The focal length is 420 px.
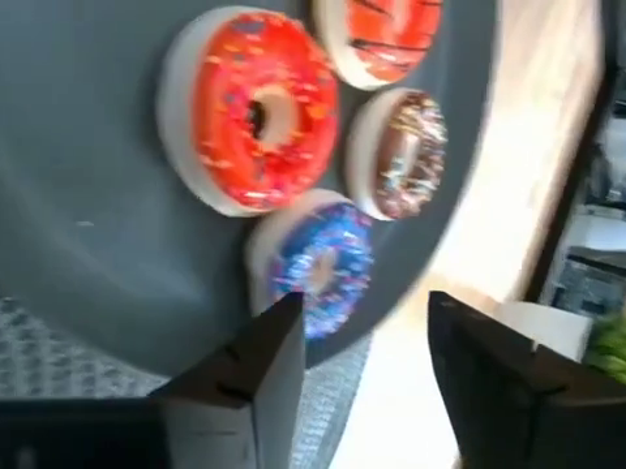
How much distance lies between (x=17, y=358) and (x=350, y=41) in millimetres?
112

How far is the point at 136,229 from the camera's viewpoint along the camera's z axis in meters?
0.099

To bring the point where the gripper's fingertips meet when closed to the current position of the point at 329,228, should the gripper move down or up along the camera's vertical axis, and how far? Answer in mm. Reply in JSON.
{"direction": "up", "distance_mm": 21}

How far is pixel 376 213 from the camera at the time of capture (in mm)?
156

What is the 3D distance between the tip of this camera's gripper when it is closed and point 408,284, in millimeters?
67

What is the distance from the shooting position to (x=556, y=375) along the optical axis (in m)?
0.062

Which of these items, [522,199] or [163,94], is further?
[522,199]

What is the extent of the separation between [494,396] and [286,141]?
0.072m

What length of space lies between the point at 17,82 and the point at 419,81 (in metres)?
0.138

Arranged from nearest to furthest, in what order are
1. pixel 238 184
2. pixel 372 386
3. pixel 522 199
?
pixel 238 184 → pixel 372 386 → pixel 522 199

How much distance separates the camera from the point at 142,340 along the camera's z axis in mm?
107

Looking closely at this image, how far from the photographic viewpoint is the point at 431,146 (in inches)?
6.33

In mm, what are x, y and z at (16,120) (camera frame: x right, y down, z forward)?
(-53, -20, 77)

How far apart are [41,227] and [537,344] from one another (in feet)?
0.314

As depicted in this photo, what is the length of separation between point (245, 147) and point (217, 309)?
49mm

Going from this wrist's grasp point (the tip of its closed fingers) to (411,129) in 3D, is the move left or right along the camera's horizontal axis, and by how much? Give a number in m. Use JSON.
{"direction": "right", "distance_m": 0.021}

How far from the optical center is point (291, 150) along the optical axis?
0.107 m

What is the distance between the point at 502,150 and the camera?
11.16 inches

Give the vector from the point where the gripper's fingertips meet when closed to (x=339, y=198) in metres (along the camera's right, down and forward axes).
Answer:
(-0.007, -0.030, 0.022)

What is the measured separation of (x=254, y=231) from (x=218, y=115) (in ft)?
0.140

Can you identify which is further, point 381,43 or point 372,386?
point 372,386

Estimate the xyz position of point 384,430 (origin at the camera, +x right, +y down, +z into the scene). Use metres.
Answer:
(0.042, 0.114, 0.245)

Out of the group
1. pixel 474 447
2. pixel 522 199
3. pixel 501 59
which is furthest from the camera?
pixel 522 199

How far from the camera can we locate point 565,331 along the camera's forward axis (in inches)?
12.35

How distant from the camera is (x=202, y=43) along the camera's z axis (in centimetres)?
8.9

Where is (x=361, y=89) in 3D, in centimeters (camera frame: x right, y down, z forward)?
(1.7, -5.1, 14.7)

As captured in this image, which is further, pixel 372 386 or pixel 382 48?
pixel 372 386
